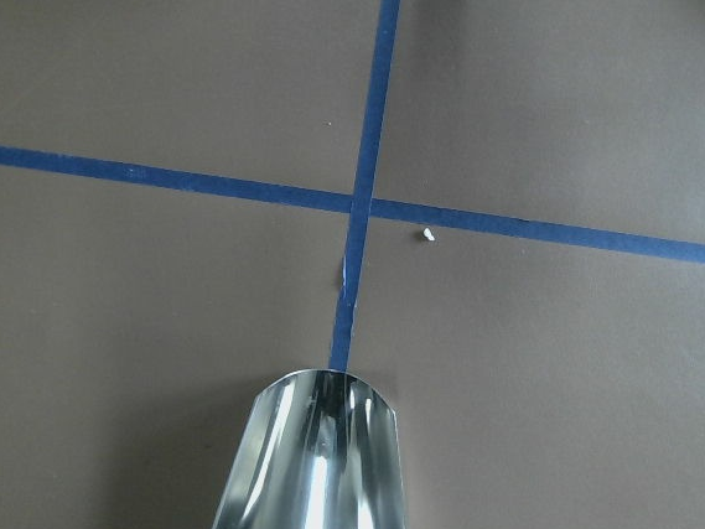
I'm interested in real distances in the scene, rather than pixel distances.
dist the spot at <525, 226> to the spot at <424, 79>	97 millimeters.
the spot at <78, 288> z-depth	310 millimeters.
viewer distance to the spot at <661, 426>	306 millimeters.
